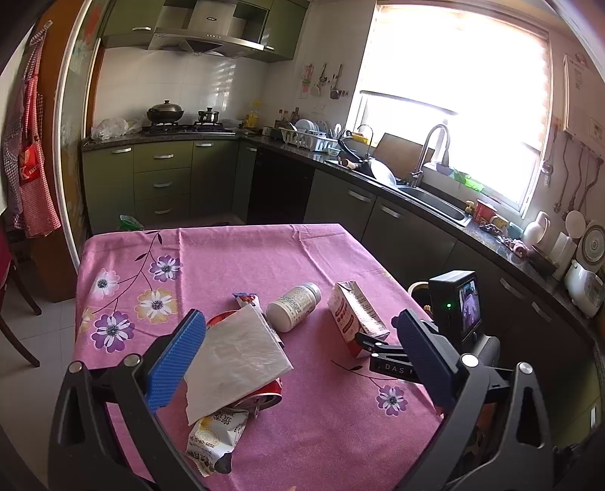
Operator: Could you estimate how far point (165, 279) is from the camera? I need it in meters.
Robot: Approx. 0.351 meters.
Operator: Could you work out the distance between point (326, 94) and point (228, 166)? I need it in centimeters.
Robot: Approx. 104.8 centimeters.
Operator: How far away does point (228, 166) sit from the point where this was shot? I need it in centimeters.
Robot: Approx. 181.0 centimeters.
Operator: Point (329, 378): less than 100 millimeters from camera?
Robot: No.
